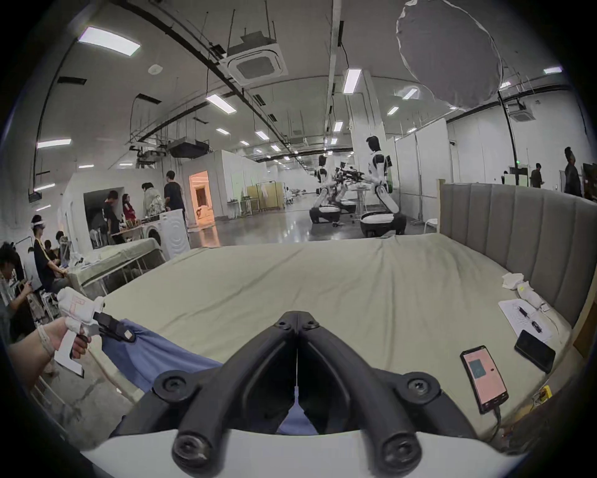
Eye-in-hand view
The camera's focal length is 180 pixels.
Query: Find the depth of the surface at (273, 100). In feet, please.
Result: Roughly 20.2 ft
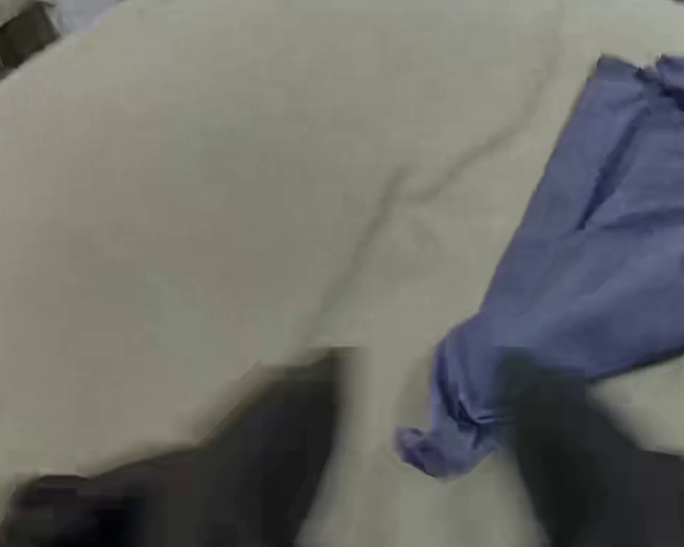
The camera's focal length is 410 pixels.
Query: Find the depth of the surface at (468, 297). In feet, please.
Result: Roughly 0.7 ft
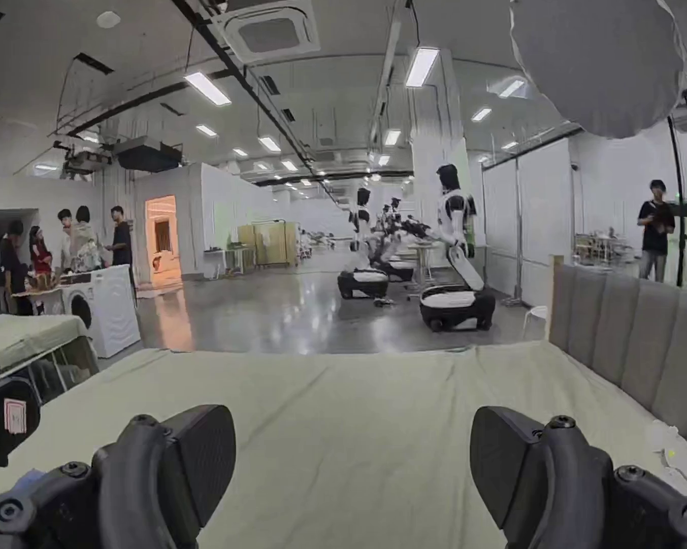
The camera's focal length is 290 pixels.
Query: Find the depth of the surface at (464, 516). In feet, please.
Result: Roughly 1.2 ft
